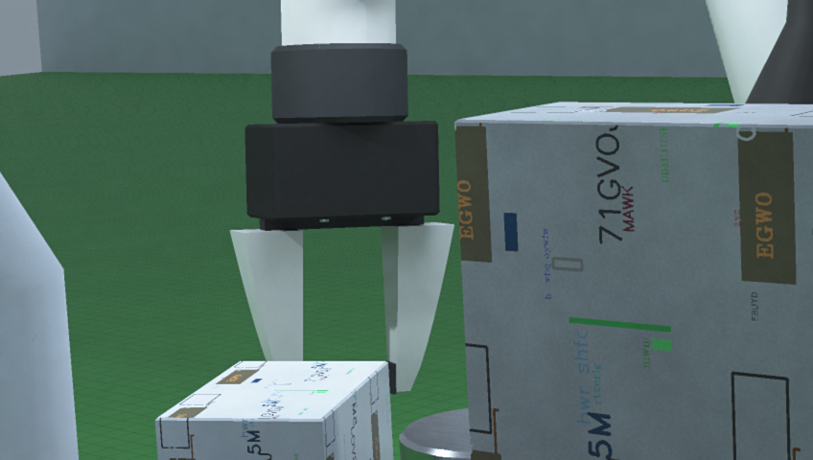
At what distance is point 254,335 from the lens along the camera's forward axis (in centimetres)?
163.1

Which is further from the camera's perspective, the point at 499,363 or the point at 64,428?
the point at 499,363

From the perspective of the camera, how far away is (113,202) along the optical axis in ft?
8.508

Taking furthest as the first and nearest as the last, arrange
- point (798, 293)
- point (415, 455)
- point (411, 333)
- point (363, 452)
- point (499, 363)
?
point (411, 333) > point (415, 455) > point (363, 452) > point (499, 363) > point (798, 293)

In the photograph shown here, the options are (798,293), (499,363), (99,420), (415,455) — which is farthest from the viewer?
(99,420)

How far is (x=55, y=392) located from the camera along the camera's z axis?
0.538m

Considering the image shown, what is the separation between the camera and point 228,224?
91.32 inches

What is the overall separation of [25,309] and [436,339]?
106.0 cm

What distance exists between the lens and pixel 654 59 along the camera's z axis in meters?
4.372

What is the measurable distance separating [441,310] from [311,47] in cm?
74.4

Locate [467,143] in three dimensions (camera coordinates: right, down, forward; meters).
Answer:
(0.018, -0.026, 0.575)

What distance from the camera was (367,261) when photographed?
199.2cm

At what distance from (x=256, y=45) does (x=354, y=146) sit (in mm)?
4328

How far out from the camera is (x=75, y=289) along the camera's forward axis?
1.911 m

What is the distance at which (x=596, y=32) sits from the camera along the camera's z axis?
4.472m

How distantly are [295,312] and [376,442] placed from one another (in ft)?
0.967

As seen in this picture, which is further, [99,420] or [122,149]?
[122,149]

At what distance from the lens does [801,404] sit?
1.702ft

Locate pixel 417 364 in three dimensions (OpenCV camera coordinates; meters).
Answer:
(0.006, 0.072, 1.028)

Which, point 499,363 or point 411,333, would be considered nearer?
point 499,363

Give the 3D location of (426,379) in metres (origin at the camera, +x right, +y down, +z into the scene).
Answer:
(0.015, 0.111, 1.433)

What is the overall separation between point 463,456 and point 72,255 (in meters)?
1.425

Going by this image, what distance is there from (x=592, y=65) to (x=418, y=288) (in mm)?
3524
